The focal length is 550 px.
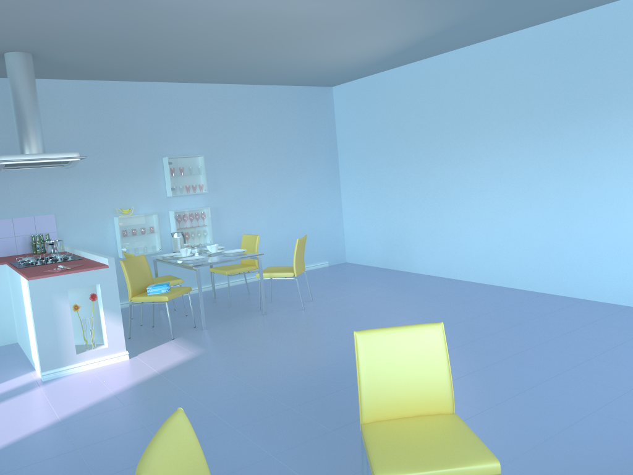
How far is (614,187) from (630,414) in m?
2.42

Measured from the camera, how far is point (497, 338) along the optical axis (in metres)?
4.02

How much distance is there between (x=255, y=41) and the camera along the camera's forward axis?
190 inches

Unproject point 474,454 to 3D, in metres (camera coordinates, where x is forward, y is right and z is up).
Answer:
(1.72, 0.50, -0.68)

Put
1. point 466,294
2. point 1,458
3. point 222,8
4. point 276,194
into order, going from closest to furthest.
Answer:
point 1,458 < point 222,8 < point 466,294 < point 276,194

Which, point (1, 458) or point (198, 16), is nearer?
point (1, 458)

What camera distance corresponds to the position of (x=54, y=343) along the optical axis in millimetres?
3955

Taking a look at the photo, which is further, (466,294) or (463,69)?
(463,69)

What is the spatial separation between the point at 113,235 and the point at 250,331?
2297 mm

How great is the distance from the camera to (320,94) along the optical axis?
7588 millimetres

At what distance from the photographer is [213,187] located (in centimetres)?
673

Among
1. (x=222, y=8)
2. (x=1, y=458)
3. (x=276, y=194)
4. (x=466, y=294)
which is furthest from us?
(x=276, y=194)

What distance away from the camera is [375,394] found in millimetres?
2027

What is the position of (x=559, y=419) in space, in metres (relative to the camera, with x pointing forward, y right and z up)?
(2.71, 1.20, -0.90)

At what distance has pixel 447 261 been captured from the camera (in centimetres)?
624

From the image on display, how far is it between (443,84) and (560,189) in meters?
1.85

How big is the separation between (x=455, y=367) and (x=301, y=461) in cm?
139

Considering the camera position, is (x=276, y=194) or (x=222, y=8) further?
(x=276, y=194)

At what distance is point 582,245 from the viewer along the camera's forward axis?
15.8ft

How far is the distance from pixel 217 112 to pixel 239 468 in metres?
5.03

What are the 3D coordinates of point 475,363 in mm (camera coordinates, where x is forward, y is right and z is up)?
(3548, 1030, -814)

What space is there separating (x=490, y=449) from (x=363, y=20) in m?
3.36

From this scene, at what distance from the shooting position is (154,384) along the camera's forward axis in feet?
12.0
